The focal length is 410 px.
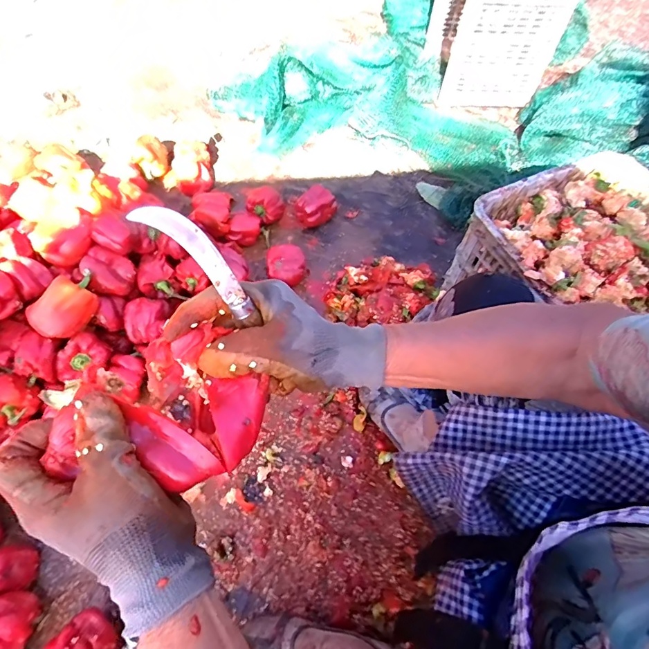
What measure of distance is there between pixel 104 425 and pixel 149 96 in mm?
1089

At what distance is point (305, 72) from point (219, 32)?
13.63 inches

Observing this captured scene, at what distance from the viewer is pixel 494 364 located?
305 mm

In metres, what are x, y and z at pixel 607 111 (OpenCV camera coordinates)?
(0.467, -0.351, 0.685)

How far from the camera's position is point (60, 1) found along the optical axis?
108.6 cm

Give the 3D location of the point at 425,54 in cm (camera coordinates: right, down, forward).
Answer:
(24.6, -65.7, 100.8)

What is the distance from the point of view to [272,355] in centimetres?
28.3

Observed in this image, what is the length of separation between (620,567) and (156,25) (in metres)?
1.443

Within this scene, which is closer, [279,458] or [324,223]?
[279,458]

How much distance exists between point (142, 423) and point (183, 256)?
58.6 cm

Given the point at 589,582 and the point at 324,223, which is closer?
the point at 589,582

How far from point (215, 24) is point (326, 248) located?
0.748 m

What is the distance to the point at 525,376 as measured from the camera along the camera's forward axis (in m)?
0.306

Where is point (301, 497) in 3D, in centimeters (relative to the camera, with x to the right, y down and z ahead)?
(-3.8, 28.3, 67.8)

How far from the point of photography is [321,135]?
1.029 m

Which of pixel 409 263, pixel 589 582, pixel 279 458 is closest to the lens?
pixel 589 582

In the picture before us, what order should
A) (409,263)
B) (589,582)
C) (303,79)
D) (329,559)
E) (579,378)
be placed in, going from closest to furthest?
(589,582) → (579,378) → (329,559) → (409,263) → (303,79)

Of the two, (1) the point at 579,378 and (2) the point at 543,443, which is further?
(2) the point at 543,443

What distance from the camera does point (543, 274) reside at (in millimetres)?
522

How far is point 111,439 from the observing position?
253mm

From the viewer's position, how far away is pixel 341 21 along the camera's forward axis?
3.717ft

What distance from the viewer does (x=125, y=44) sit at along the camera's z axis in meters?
1.106

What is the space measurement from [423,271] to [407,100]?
450mm
